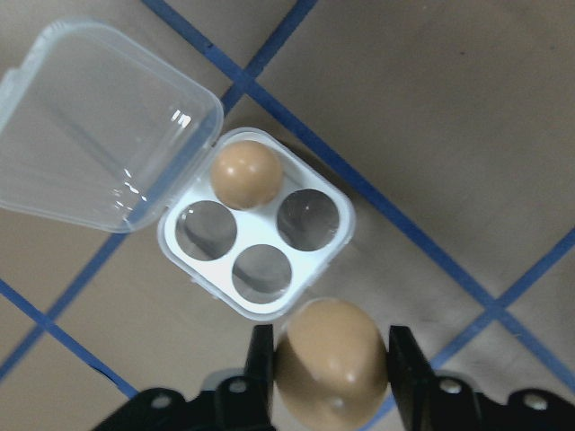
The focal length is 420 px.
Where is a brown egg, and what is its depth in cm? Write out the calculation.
Position in the image: (246, 168)
Endpoints: (211, 184), (280, 164)
Apparent size = √((280 - 211)² + (184 - 164)²) = 72 px
Real size ≈ 4.1 cm
Depth = focal length · real size / apparent size = 420 · 4.1 / 72 = 23.9 cm
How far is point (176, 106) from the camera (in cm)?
28.0
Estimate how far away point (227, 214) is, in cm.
28.0
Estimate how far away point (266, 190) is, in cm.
23.5
